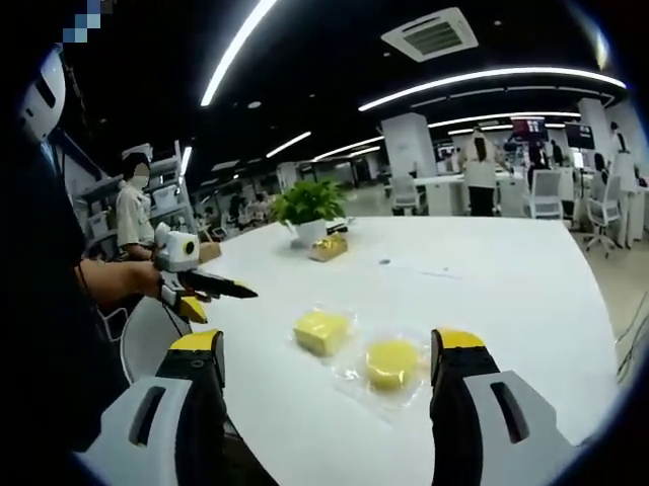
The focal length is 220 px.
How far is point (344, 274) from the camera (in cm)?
66.4
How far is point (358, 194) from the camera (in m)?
5.204
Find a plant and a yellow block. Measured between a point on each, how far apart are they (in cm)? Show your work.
Plant: at (311, 201), depth ≈ 92.6 cm
Yellow block: at (320, 331), depth ≈ 36.1 cm
Difference in the image plane ≈ 33.5 cm
Depth difference = 92.6 - 36.1 = 56.5 cm
Total distance = √(difference in the image plane² + depth difference²) = √(33.5² + 56.5²) = 65.7 cm
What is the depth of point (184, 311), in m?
0.215
